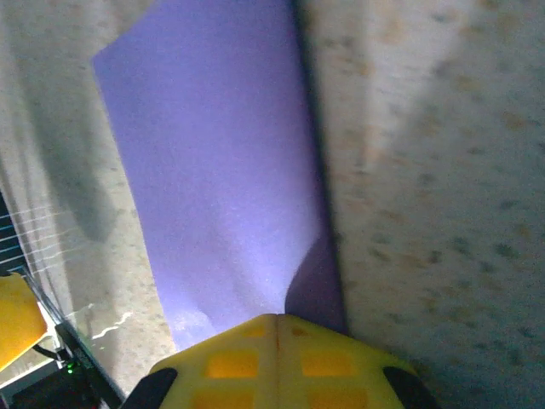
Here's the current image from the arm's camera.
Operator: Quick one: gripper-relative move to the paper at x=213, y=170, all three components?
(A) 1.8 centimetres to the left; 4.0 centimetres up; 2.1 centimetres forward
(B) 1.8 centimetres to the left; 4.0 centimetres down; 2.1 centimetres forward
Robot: A
